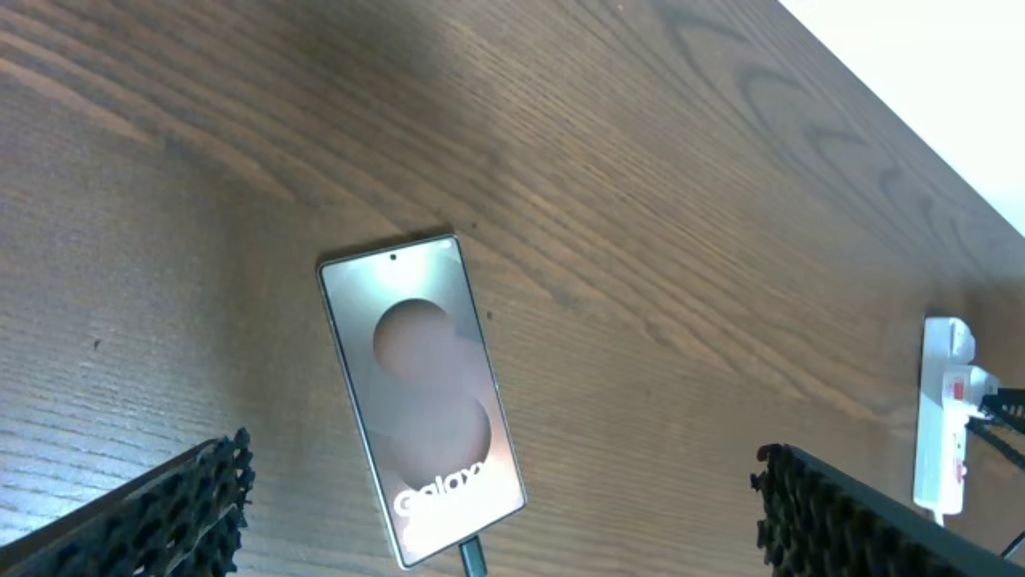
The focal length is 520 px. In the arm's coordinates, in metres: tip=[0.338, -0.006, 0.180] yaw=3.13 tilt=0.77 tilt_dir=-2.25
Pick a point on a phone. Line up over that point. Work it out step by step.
Phone: pixel (422, 383)
Going straight down, the gripper lands at: (315, 396)
Error right in the image: about 0.052 m
Error up in the image: about 0.006 m
Image right, in the arm's axes = (cos(yaw), sin(yaw)) = (cos(3.13), sin(3.13)) = (-1.000, 0.012)
Image up, in the arm's axes = (-sin(yaw), cos(yaw)) = (-0.012, -1.000)
Move = error right * image right + error up * image up = 0.052 * (-1.000, 0.012) + 0.006 * (-0.012, -1.000) = (-0.052, -0.005) m
New position = tip + move = (0.338, -0.006) + (-0.052, -0.005) = (0.286, -0.011) m
Distance to move = sqrt((-0.052)^2 + (-0.005)^2) = 0.052 m
Lined up to begin with (within 0.02 m)? 0.052 >= 0.02, so no
